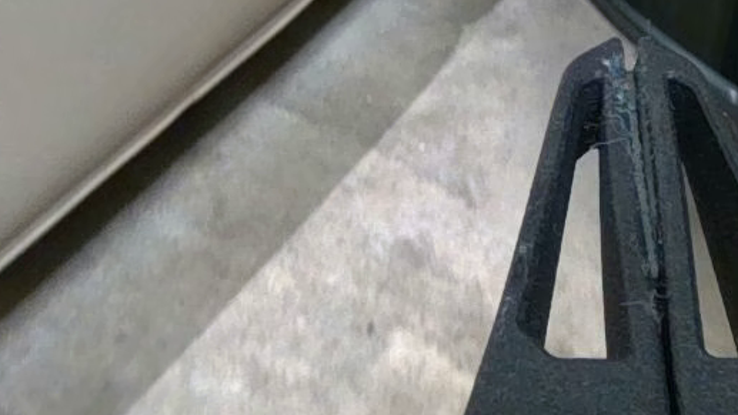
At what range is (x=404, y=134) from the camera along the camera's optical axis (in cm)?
112.9

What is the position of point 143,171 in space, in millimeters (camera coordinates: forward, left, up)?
(1137, 252, 43)

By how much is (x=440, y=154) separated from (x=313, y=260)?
198mm

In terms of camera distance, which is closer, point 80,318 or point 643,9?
point 643,9

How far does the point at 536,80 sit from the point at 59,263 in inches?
22.61

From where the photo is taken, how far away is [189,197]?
1.102 metres

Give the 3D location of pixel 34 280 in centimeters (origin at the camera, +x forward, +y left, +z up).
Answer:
(105.4, 33.7, -7.3)

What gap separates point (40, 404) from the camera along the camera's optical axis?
960 millimetres

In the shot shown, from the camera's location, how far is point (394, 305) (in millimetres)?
965

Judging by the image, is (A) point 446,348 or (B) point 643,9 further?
(A) point 446,348

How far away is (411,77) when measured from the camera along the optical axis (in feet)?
3.913

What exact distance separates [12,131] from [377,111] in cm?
43.1

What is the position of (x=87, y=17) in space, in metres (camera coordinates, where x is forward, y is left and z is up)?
(0.876, 0.245, 0.170)

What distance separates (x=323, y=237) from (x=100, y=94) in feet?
0.878

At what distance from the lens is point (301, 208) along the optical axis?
3.507 feet

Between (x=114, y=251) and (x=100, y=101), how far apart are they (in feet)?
0.630

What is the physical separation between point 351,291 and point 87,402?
0.261 metres

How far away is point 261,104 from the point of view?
1.194m

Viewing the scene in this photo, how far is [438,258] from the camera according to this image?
996mm

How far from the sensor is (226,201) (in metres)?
1.089
